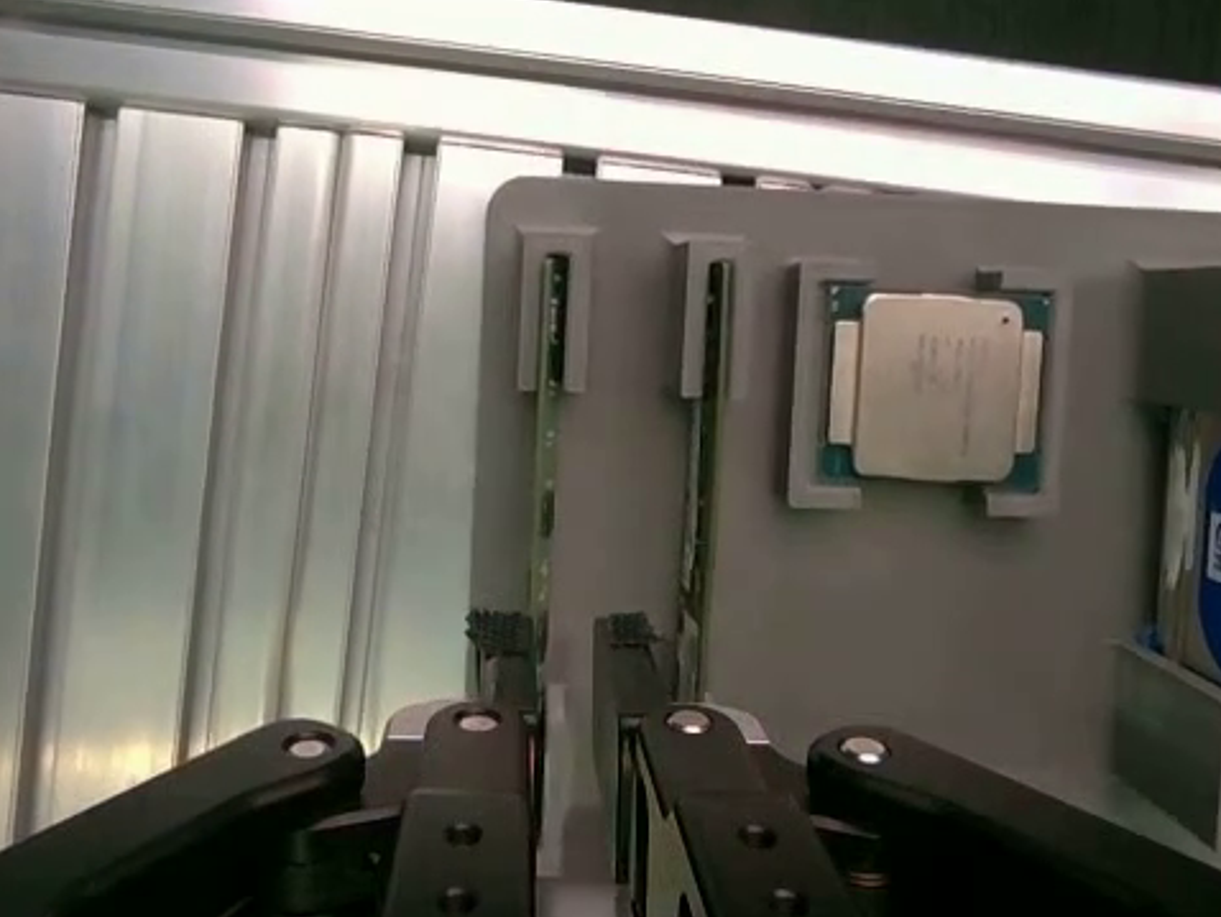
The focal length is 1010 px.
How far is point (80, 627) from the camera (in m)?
0.249
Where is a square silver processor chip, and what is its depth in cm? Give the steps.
Location: (941, 356)
Edges: (933, 478), (944, 297)
Apparent size = √((944 - 933)² + (478 - 297)²) = 181 px
Actual size ≈ 4.2 cm
Depth = focal length · actual size / apparent size = 1010 · 4.2 / 181 = 23.4 cm
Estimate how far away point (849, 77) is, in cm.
25.0
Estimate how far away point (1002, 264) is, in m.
0.245
